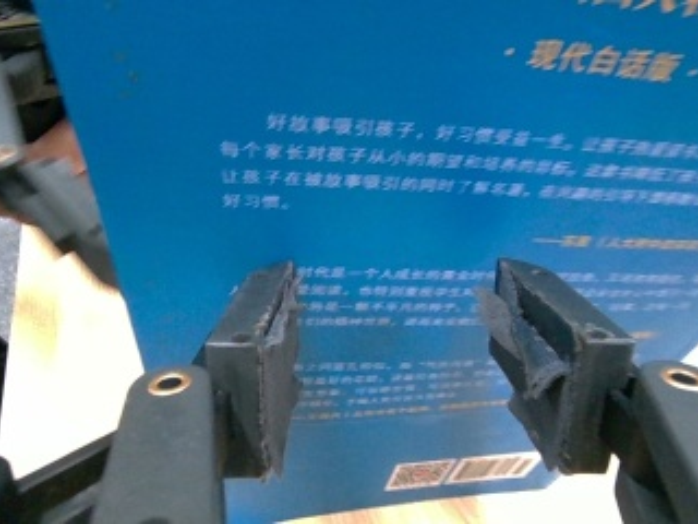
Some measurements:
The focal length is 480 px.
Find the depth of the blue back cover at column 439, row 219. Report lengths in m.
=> 0.110 meters
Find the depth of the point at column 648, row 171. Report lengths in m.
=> 0.108 meters
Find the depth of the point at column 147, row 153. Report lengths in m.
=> 0.091 meters
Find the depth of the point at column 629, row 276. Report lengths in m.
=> 0.123 meters
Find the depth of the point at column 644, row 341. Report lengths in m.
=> 0.150 meters
